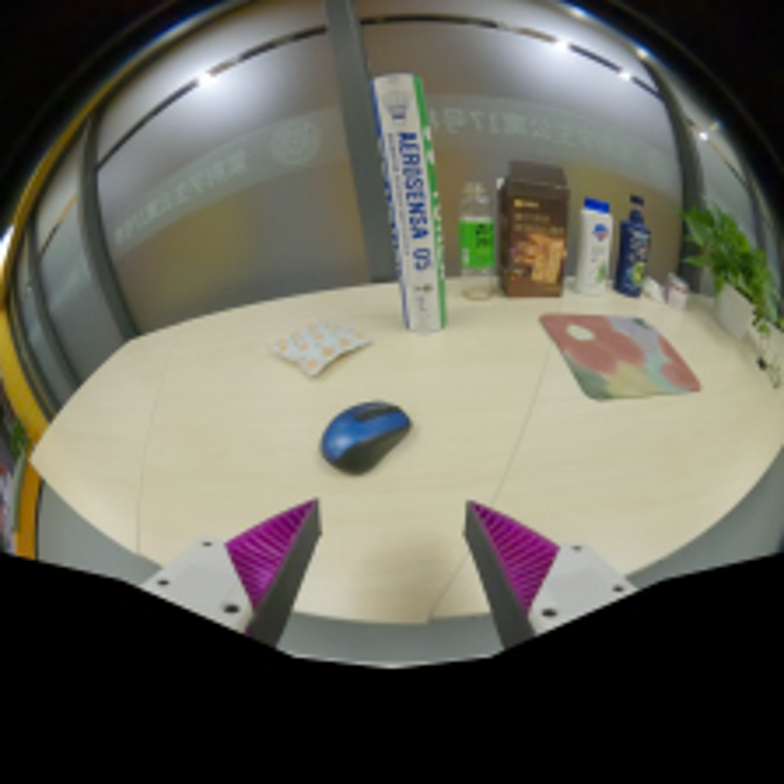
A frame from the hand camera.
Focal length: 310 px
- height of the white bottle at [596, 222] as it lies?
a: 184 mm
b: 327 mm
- a
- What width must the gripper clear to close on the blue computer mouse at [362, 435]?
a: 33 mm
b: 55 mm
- b
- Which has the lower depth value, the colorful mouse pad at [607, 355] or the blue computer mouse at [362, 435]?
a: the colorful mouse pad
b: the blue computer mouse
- b
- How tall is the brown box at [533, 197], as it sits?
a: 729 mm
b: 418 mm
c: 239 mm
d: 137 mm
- c
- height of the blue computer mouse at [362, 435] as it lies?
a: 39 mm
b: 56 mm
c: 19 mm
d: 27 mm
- a
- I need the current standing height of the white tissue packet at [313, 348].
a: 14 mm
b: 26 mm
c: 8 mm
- b
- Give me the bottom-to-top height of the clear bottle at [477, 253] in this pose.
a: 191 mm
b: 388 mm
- a
